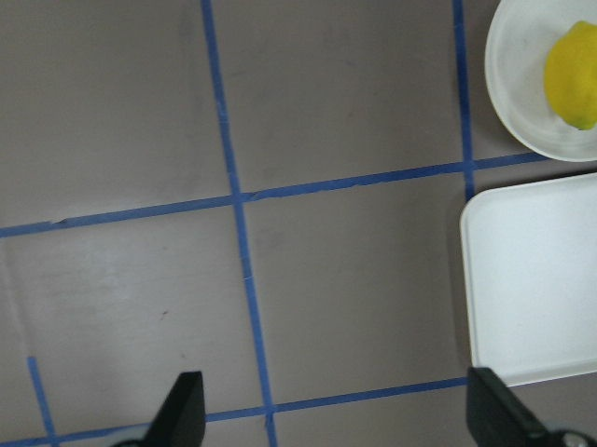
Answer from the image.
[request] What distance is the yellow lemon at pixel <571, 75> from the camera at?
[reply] approximately 38.5 centimeters
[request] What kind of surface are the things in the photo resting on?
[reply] A grey-brown surface with a grid of blue lines
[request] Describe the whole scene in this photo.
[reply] A mostly empty grey-brown surface is marked with a grid of blue lines. At the upper right, a rounded yellow object sits on a white plate, and an empty white rectangular tray lies below it. The dark fingers of a gripper show at the bottom of the view.
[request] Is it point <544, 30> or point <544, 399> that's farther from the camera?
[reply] point <544, 399>
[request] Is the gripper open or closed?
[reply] The gripper is open.
